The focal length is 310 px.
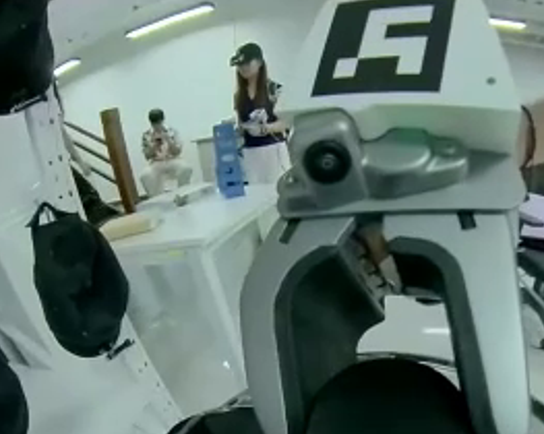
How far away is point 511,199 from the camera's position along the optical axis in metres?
0.096

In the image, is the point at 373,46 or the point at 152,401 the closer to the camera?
the point at 373,46

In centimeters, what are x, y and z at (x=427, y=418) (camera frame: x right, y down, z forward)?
(4.8, 6.5, 7.8)

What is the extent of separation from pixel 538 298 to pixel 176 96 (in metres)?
4.441

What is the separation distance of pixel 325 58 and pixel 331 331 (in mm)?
120

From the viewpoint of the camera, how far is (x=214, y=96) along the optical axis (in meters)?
4.159

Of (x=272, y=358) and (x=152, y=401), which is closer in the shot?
(x=272, y=358)

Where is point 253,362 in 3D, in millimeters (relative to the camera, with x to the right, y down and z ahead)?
(-9, 53, 113)

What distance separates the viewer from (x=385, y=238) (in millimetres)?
115

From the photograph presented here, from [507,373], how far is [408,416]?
37 mm

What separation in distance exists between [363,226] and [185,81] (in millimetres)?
4567

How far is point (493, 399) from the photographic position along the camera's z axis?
0.064 meters

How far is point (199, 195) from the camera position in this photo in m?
1.597

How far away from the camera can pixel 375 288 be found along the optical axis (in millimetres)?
148

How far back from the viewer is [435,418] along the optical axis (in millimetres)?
78

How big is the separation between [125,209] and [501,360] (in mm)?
4132

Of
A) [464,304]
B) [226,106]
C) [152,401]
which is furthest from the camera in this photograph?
[226,106]

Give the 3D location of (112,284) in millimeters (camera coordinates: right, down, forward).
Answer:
(-262, 93, 520)

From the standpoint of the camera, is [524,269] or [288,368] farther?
[524,269]

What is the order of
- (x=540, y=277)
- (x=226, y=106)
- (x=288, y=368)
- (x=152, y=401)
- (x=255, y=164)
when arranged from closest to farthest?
(x=288, y=368) < (x=152, y=401) < (x=540, y=277) < (x=255, y=164) < (x=226, y=106)

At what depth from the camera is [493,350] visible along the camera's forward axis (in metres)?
0.073

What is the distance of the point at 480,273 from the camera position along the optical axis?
0.088 metres

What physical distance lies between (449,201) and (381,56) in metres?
0.061
